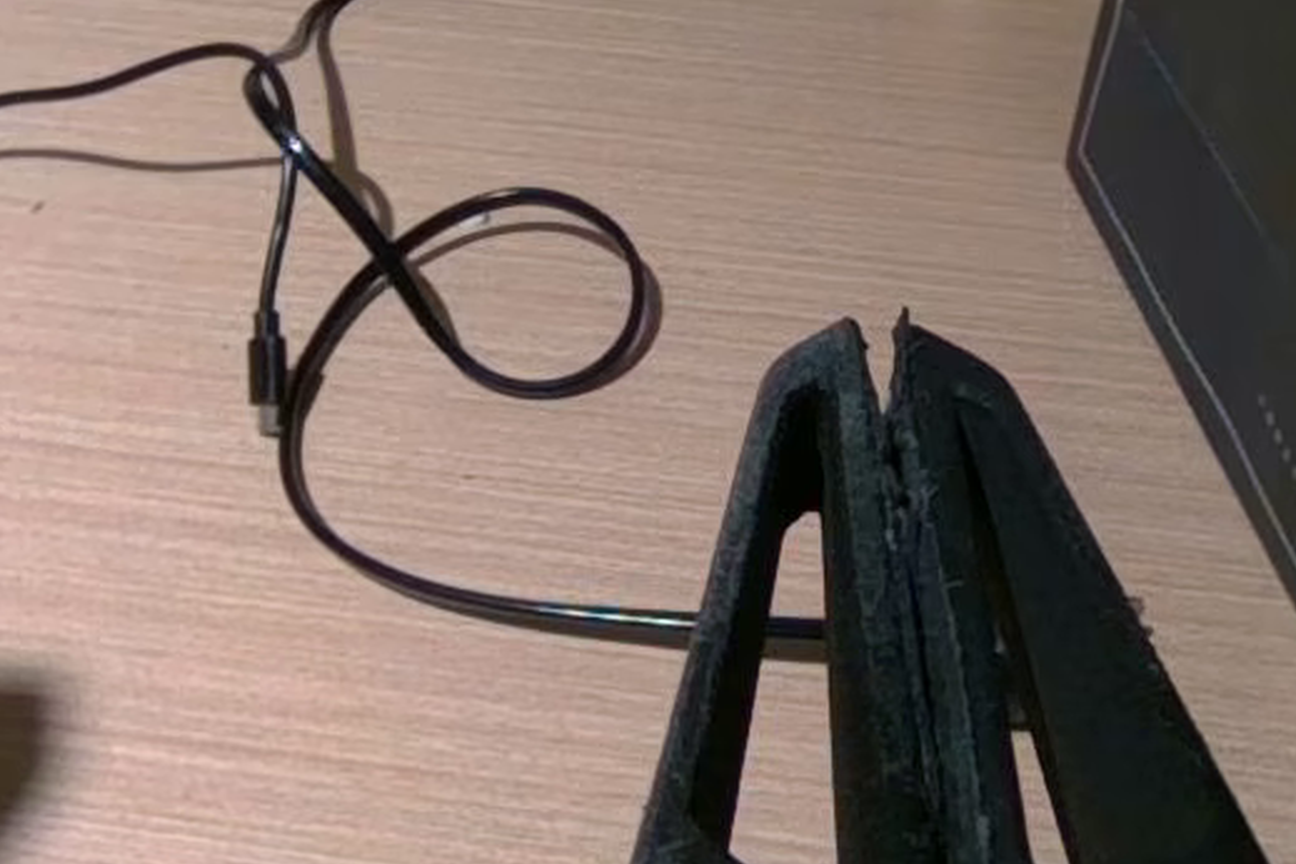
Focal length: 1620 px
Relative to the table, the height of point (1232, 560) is 0 centimeters.
